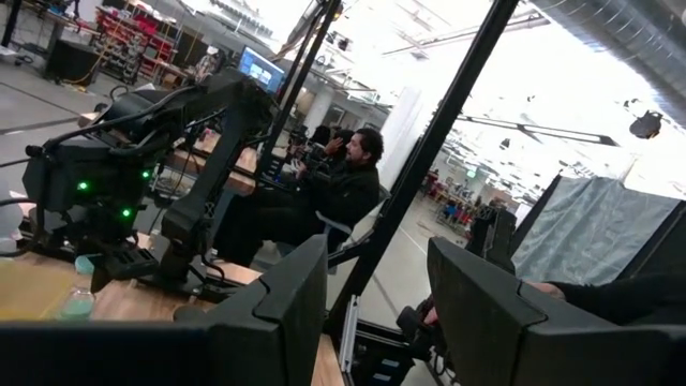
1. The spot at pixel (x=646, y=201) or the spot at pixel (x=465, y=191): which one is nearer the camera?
spot at pixel (x=646, y=201)
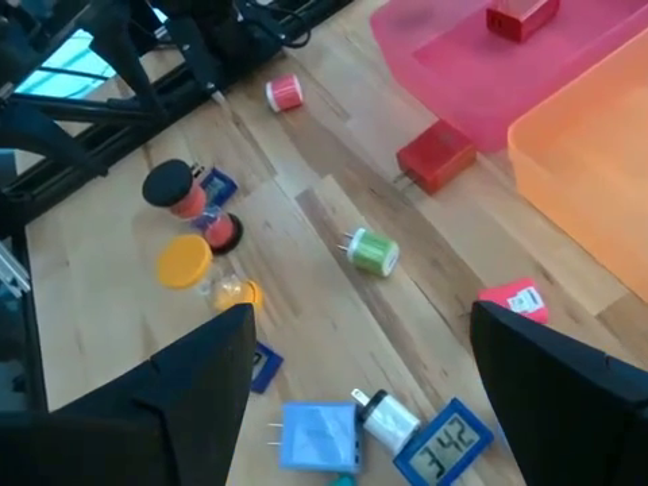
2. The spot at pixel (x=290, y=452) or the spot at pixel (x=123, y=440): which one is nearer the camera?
spot at pixel (x=123, y=440)
